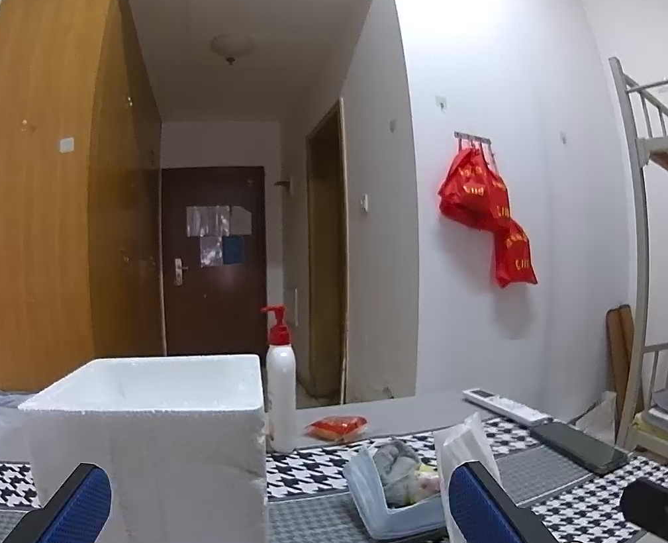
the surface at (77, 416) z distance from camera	0.22 m
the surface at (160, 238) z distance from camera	3.76 m
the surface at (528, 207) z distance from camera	1.80 m
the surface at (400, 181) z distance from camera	1.75 m
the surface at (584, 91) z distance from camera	2.02 m
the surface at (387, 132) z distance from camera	1.84 m
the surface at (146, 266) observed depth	2.83 m
